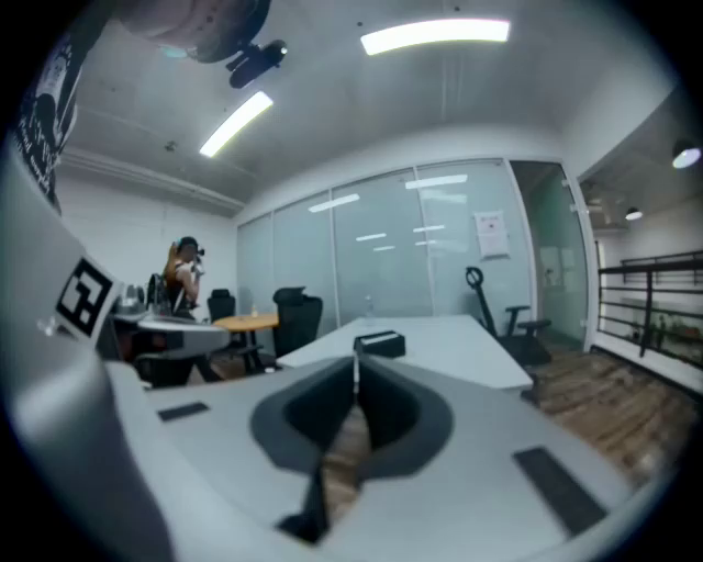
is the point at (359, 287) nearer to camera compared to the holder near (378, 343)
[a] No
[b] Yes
a
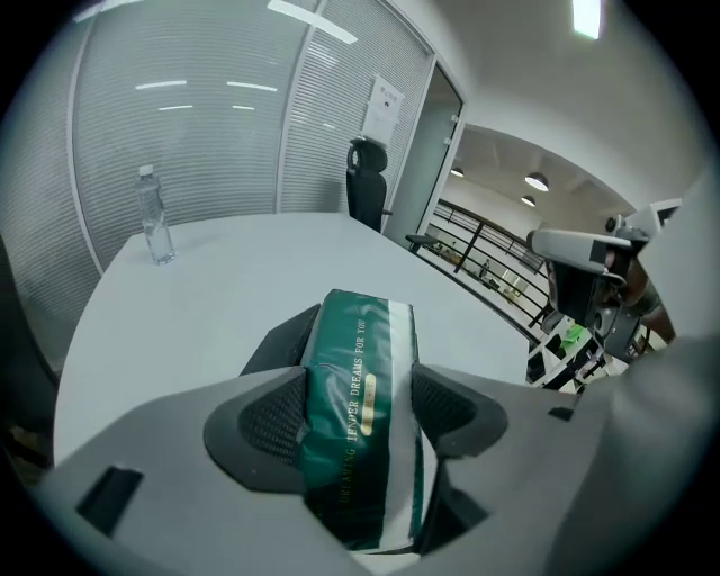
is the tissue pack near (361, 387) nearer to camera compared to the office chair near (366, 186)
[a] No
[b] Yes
b
